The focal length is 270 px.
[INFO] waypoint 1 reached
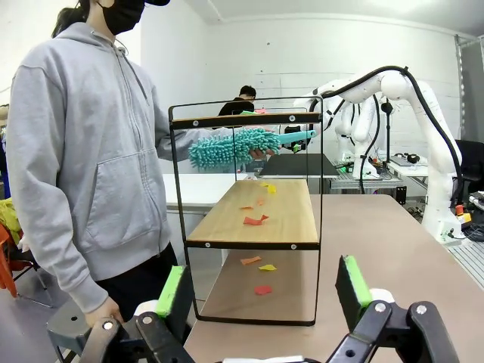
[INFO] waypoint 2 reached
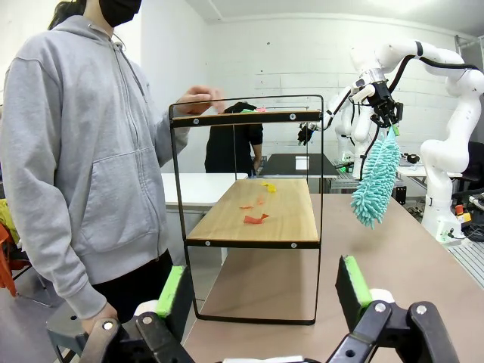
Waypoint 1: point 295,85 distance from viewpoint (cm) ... 344.4
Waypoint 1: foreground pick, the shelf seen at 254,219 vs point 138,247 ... shelf seen at 254,219
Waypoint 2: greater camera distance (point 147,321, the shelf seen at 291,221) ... shelf seen at 291,221
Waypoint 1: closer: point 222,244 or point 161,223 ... point 222,244
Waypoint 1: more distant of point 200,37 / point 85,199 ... point 200,37
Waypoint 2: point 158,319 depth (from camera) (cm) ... 9.5
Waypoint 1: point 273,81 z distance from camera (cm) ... 347.8
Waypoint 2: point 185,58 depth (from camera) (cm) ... 271.3
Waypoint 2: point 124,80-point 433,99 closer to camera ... point 124,80
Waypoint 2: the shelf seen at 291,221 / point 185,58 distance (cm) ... 276.8
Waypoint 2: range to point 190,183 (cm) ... 148.2
